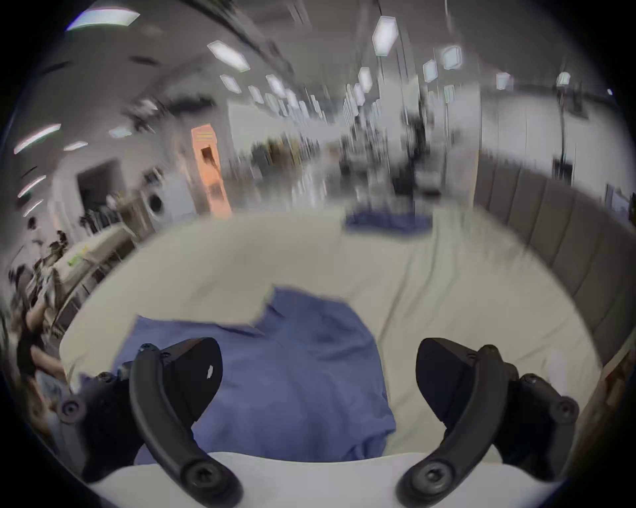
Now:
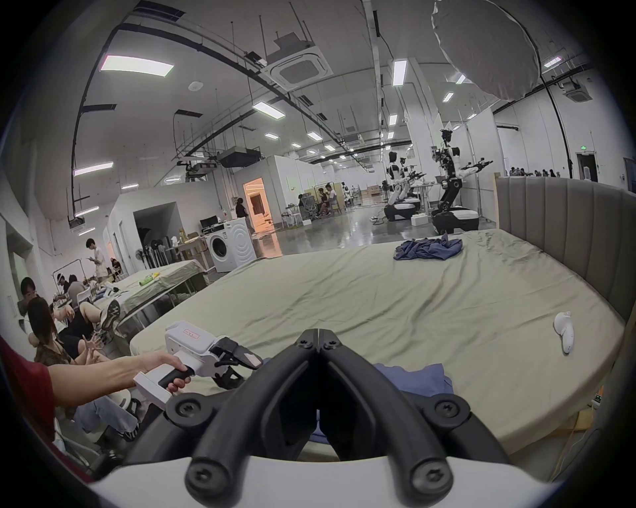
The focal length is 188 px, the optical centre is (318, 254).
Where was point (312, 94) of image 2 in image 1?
[282, 43]
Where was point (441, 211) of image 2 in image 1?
[402, 176]
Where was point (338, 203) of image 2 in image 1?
[292, 156]
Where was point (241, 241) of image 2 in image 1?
[180, 197]
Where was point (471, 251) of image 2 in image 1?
[442, 234]
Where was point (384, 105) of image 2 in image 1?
[358, 63]
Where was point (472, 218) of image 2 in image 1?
[436, 190]
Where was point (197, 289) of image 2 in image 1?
[129, 255]
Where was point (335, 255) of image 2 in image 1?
[268, 220]
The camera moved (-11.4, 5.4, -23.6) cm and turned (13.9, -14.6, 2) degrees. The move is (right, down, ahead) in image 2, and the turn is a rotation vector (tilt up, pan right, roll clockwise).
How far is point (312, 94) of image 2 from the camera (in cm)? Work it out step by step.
Same point in image 1: (282, 43)
Lens distortion: too large to triangulate
Depth by eye ≈ 562.6 cm
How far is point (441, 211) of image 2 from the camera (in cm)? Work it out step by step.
Same point in image 1: (402, 176)
Lens distortion: too large to triangulate
Depth by eye ≈ 231.0 cm
